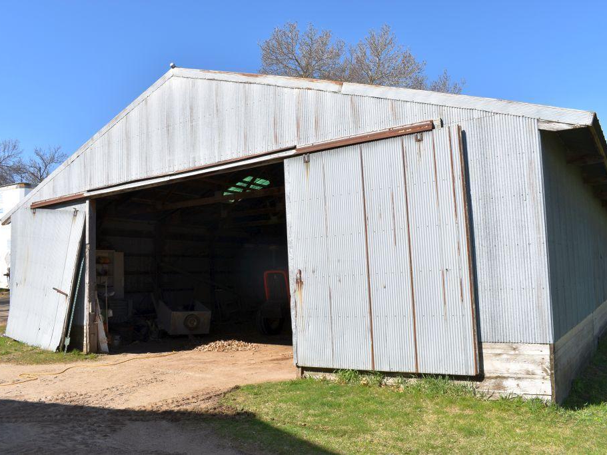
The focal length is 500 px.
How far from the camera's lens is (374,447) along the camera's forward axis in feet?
15.6

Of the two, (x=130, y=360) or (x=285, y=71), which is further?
(x=285, y=71)

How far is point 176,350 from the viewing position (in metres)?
11.3

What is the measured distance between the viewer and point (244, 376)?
824 cm

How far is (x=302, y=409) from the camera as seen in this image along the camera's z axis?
600cm

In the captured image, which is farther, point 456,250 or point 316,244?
point 316,244

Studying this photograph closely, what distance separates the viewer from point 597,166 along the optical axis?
8.87 m

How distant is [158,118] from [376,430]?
7170mm

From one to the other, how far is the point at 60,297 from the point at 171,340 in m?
3.13

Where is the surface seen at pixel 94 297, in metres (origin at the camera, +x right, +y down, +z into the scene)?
(-4.48, 1.50, 10.71)

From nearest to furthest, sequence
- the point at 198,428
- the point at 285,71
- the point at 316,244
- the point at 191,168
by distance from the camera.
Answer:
the point at 198,428 → the point at 316,244 → the point at 191,168 → the point at 285,71

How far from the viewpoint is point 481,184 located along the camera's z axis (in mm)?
6192

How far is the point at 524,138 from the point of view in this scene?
5.96 m

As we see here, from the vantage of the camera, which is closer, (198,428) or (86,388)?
(198,428)

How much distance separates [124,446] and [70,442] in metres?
0.63

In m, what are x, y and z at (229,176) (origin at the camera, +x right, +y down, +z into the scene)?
(-1.88, -1.28, 12.65)

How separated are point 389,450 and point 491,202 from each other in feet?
10.4

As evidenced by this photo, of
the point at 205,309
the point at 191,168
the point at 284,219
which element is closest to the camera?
the point at 191,168

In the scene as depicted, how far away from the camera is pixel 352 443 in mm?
4898

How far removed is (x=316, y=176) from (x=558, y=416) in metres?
4.34

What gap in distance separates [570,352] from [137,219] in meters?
11.9

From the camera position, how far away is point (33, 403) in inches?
269

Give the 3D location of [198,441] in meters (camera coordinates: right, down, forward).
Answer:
(-1.08, 2.19, 5.10)
